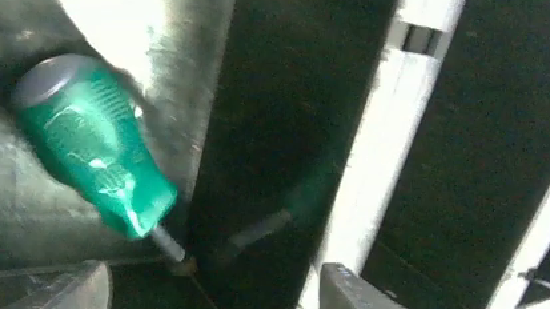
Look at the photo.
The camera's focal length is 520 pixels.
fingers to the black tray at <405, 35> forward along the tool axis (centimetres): 3.3
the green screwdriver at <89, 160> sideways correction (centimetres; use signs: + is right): -3.8
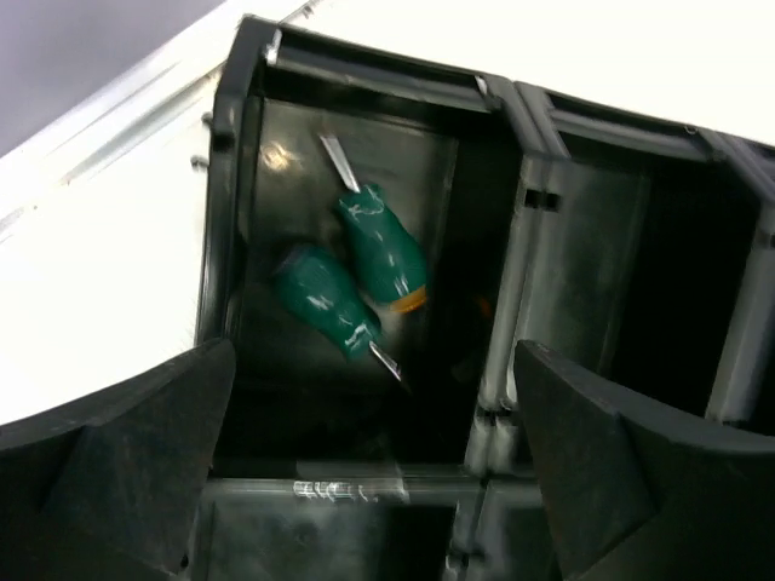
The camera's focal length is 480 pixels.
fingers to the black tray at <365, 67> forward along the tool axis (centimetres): 11.8
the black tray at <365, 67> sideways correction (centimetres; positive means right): -0.5
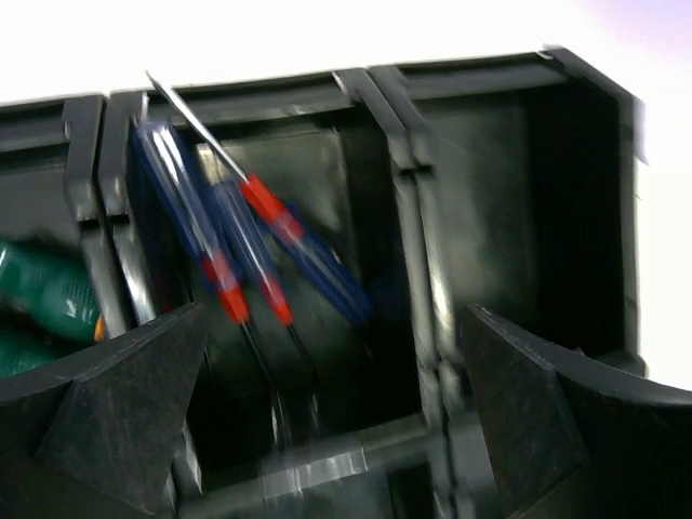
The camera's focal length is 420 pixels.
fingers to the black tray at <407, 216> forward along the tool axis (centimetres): 4.9
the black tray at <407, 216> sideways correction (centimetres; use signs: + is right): 3.1
